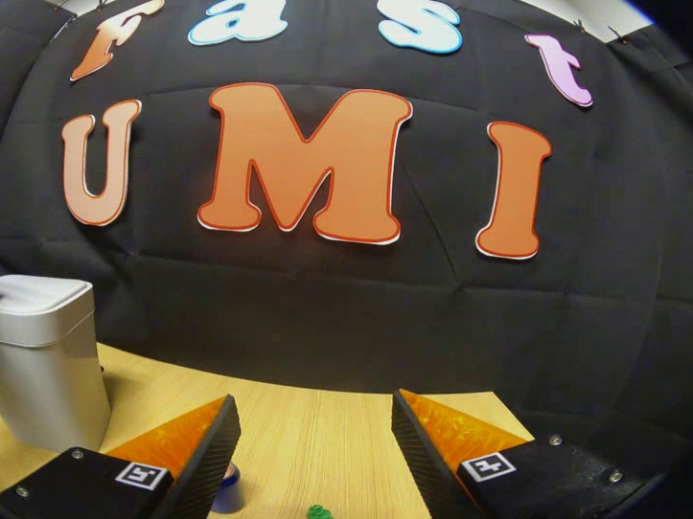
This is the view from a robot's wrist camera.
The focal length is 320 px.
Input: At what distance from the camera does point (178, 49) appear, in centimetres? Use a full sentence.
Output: The camera sees point (178, 49) at a depth of 44.1 centimetres.
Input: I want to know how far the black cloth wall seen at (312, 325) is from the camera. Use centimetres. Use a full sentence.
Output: Seen from the camera, the black cloth wall seen at (312, 325) lies at a depth of 59.5 centimetres.
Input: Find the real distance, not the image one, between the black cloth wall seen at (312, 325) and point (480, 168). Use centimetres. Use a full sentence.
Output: distance from the black cloth wall seen at (312, 325) to point (480, 168) is roughly 48.9 centimetres
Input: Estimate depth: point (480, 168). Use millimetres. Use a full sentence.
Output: The z-distance from the camera to point (480, 168) is 536 millimetres.
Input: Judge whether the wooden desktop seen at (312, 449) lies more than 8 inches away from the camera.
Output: Yes
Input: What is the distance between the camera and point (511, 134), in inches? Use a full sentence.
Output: Point (511, 134) appears at a camera distance of 20.6 inches.
